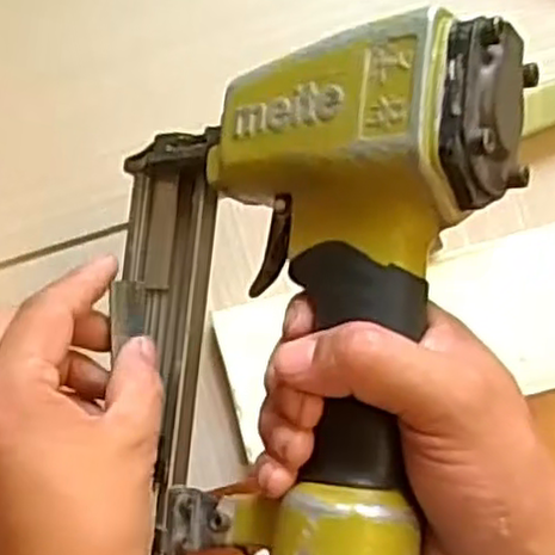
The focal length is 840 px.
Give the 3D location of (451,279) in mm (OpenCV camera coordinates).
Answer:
(109, 4, 547)

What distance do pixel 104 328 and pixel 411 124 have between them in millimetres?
146

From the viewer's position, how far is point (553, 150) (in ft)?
1.851

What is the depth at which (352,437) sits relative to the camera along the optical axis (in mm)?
284

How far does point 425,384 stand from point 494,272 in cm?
29.9

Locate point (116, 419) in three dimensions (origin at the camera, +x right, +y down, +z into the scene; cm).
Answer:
(-5.8, 5.1, 29.5)

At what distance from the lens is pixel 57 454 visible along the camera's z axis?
271 mm

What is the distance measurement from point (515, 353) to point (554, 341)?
0.024 m

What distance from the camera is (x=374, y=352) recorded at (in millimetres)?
265

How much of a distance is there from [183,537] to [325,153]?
0.523ft

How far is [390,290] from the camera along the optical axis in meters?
0.291

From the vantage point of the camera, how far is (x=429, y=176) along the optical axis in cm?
28.2

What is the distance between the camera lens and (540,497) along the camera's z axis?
267 mm

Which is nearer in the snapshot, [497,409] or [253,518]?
[497,409]

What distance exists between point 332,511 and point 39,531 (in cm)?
9.7

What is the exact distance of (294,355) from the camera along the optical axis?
28.2 cm

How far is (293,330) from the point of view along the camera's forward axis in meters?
0.304

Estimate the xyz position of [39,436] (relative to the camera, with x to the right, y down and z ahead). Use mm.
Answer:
(-80, 53, 272)
